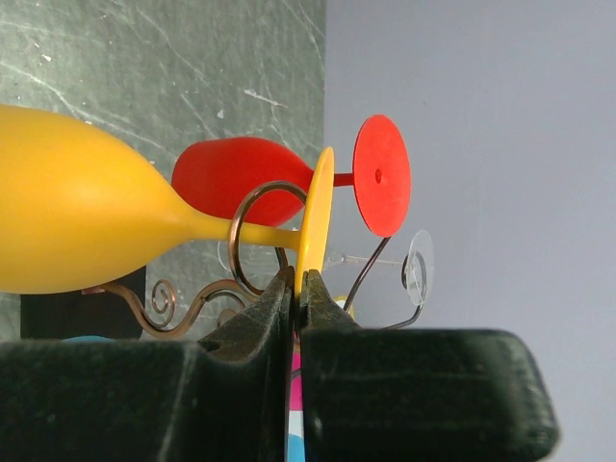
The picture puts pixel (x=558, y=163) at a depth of 0.54 m.
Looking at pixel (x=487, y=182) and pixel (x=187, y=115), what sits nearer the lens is pixel (x=187, y=115).
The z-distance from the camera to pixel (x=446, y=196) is 0.64 m.
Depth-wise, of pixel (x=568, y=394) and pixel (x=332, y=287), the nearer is pixel (x=568, y=394).
